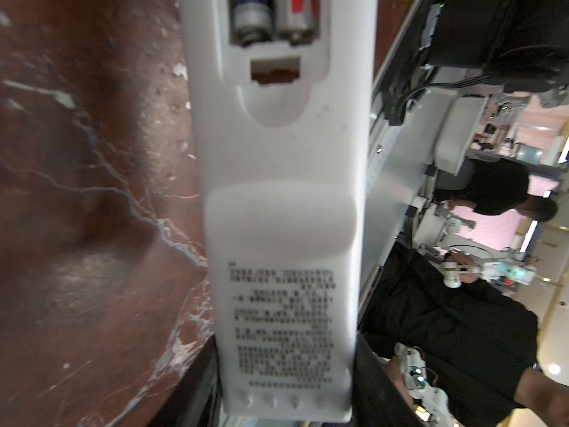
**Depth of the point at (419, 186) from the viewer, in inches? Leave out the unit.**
27.7

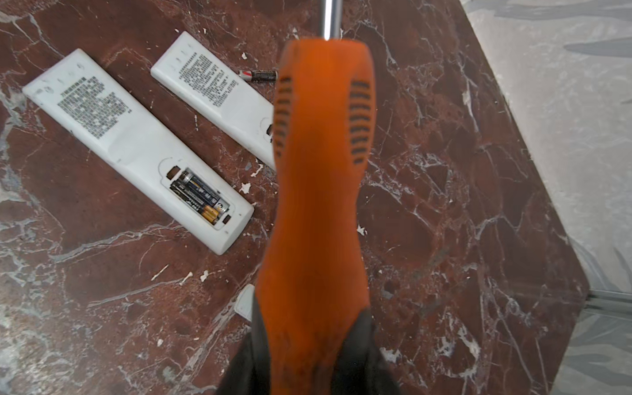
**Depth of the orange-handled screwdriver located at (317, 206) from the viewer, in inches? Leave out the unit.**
2.5

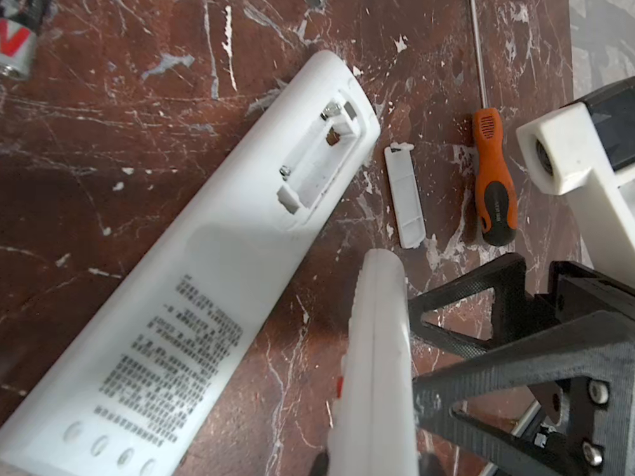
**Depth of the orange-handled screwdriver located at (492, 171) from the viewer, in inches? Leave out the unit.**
12.4

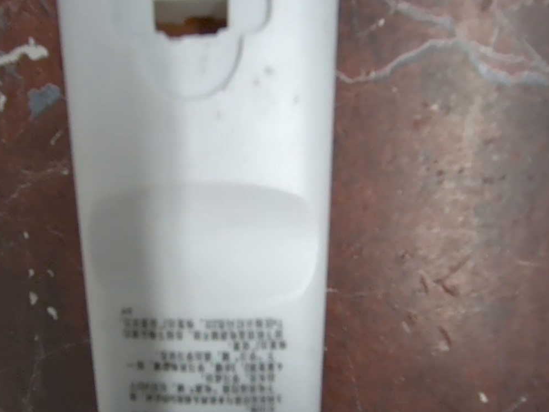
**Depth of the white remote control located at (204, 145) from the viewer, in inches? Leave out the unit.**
2.5

